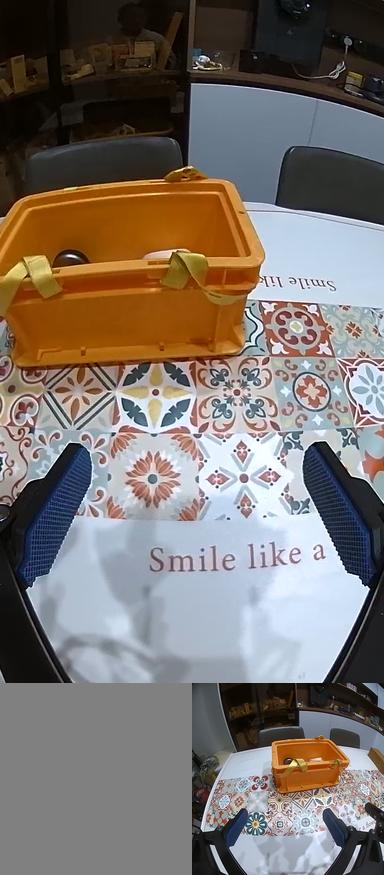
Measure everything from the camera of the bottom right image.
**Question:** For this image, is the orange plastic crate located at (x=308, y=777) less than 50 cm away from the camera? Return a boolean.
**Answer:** True

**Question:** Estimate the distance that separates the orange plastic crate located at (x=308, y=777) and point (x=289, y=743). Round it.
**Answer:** Just about 18 cm.

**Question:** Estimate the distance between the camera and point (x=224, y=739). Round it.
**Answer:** It's roughly 119 cm from the lens.

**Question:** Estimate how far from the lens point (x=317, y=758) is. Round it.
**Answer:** I'd say 41 cm.

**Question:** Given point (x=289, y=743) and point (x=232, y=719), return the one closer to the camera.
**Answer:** Point (x=289, y=743), I think.

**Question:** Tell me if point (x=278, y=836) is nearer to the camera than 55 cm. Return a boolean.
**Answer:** True

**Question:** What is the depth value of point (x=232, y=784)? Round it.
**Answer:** Around 42 cm.

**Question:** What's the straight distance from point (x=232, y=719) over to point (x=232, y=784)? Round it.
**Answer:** ~93 cm

